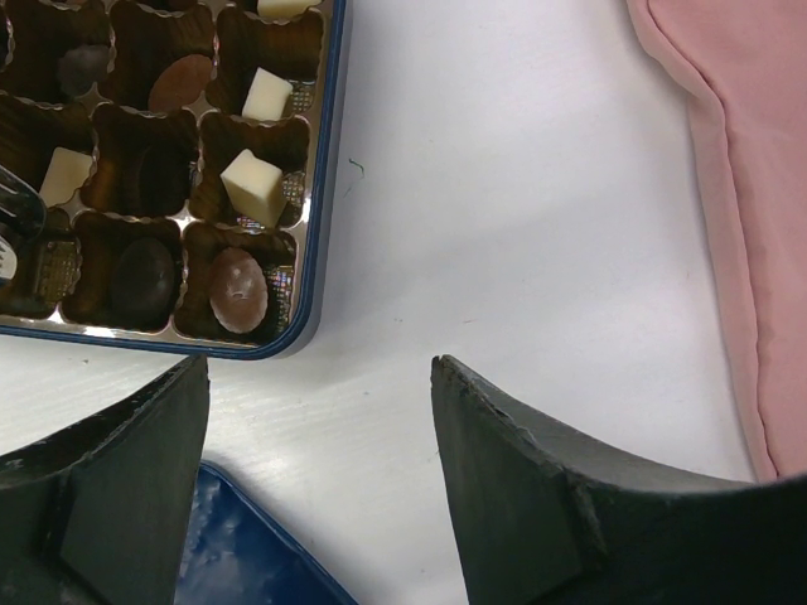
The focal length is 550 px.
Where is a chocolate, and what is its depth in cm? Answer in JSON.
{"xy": [238, 282], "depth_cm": 22.4}
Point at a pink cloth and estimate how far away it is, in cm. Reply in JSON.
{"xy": [762, 56], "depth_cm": 23.0}
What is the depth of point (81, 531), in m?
0.071
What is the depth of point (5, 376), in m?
0.248
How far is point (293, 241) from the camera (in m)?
0.202
